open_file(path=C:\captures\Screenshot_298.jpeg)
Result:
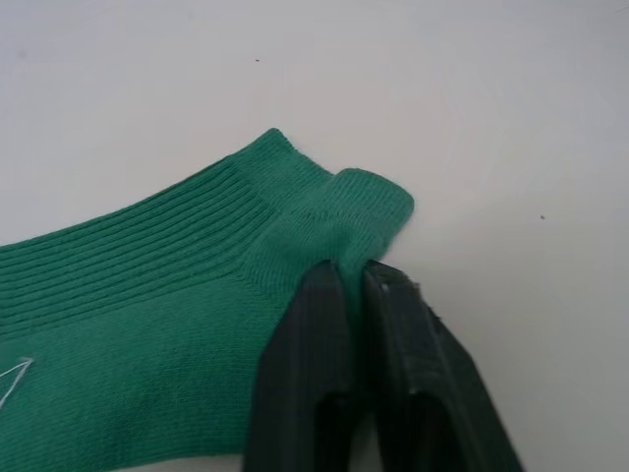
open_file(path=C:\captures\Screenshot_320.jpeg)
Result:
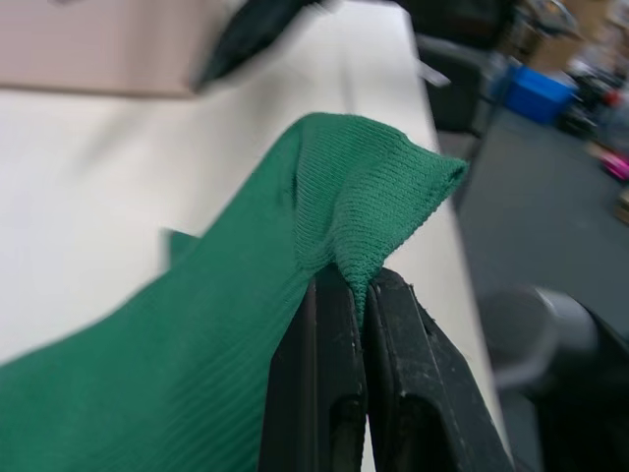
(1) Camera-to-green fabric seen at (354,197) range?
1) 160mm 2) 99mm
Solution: 2
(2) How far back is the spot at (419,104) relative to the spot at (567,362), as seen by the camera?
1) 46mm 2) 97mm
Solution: 1
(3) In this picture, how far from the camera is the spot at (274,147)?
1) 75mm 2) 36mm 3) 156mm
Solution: 3
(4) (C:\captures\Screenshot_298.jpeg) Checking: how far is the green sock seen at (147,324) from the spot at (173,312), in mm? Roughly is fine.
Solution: 7mm.
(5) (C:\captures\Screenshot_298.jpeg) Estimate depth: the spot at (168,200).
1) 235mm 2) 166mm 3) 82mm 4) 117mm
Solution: 4
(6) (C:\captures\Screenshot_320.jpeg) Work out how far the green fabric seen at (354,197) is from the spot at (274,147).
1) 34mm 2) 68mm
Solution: 2
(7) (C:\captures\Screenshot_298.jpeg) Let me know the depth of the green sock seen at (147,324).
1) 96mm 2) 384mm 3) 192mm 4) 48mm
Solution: 1
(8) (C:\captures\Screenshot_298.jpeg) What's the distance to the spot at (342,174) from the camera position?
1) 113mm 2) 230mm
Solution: 1
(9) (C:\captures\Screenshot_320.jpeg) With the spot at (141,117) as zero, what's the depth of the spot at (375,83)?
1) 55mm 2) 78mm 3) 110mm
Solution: 2
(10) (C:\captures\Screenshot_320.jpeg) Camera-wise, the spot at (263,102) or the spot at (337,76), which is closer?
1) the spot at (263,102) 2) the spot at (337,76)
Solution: 1
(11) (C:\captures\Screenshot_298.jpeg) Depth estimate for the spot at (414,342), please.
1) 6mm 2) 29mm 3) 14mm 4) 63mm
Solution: 4
